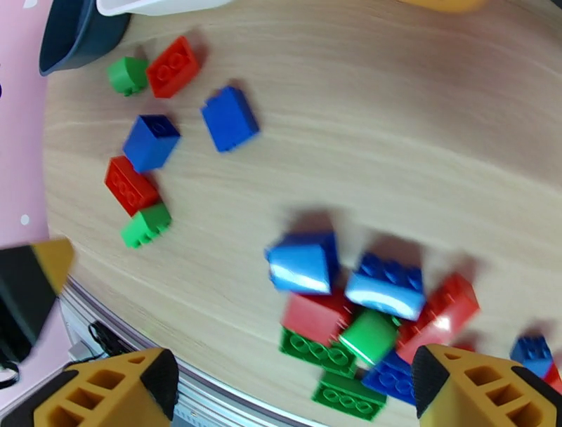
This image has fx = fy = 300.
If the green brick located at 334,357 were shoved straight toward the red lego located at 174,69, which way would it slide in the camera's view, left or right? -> Left
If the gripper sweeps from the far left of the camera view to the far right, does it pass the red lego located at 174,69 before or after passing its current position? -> Before
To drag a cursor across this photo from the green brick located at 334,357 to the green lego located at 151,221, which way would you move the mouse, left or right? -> Left
